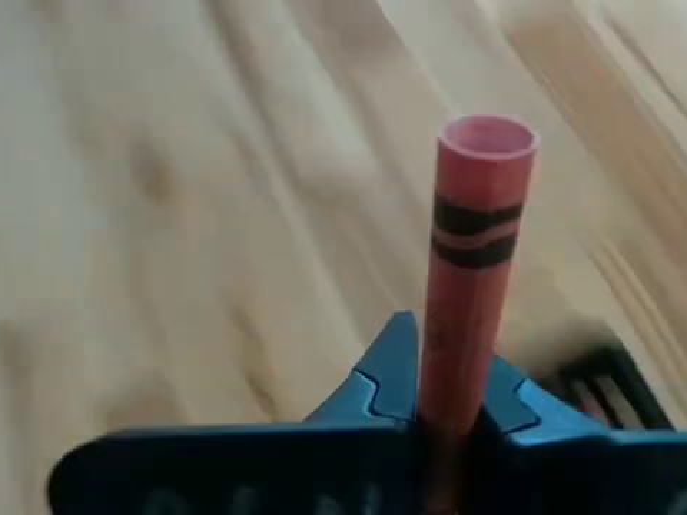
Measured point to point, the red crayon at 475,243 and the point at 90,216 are 10.6 in apart.
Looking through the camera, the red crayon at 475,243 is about 2.0 in away.
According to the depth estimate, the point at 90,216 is 10.6 in from the camera.
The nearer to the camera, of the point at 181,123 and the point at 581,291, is the point at 581,291.
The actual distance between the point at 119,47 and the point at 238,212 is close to 5.7 in.
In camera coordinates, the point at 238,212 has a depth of 9.6 in.
